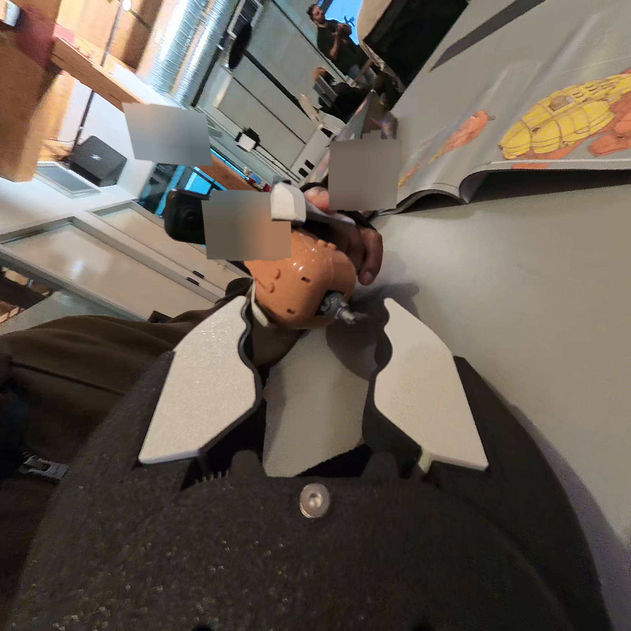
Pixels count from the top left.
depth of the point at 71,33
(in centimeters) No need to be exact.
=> 219 centimeters.
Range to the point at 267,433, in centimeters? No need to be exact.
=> 32 centimeters.
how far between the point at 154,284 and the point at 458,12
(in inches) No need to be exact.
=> 128 inches.
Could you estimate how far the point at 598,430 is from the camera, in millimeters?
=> 102 millimeters.
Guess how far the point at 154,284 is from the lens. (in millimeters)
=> 2922 millimeters.
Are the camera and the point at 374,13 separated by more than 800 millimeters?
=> Yes.
